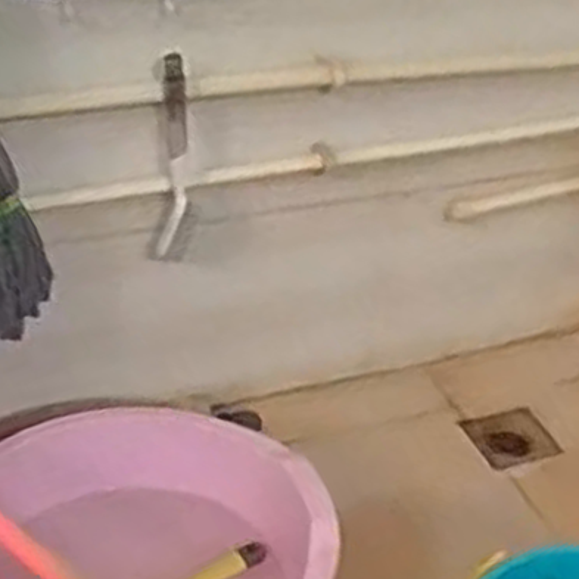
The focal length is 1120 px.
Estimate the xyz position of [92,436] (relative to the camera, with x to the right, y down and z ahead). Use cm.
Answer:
(-21.4, 15.9, 123.4)

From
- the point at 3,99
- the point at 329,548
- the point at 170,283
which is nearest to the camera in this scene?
the point at 329,548

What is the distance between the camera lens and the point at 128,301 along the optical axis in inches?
51.62

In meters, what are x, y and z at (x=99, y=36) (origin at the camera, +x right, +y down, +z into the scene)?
(-0.195, -0.260, 1.148)

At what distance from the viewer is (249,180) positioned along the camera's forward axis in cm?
131.8

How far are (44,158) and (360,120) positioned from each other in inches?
14.89

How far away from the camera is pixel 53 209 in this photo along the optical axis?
1247 millimetres

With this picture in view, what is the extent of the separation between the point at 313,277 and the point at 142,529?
0.394 m

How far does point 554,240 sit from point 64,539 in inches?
30.58

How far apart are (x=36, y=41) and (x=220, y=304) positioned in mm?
411

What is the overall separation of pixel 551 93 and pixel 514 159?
10.0 centimetres

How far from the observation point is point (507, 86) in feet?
4.618

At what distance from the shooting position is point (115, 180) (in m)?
1.241

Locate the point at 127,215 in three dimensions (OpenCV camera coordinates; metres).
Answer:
(-0.183, -0.083, 1.270)

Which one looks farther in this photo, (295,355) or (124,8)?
(295,355)

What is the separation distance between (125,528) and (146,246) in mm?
313

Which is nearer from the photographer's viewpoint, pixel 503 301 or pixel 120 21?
pixel 120 21

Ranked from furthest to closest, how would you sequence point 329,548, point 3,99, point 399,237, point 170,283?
point 399,237, point 170,283, point 3,99, point 329,548

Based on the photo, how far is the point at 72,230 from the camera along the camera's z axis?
4.151 ft

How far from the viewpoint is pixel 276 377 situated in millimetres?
1510

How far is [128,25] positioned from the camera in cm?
115.5

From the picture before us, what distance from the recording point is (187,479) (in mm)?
1245
